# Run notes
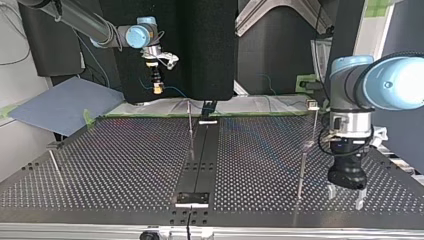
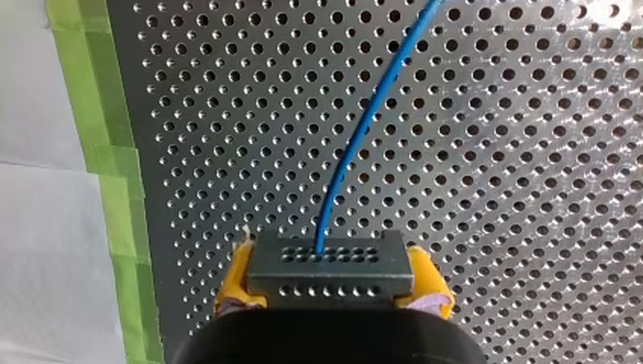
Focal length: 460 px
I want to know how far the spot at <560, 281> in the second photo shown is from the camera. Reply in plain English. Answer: Its depth is about 14.8 inches.
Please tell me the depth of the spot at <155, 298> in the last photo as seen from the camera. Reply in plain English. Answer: The camera is 17.7 inches from the spot at <155, 298> in the last photo.
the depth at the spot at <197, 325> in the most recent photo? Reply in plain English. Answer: Roughly 18.0 inches.
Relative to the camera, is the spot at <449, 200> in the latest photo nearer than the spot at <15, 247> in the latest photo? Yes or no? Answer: yes
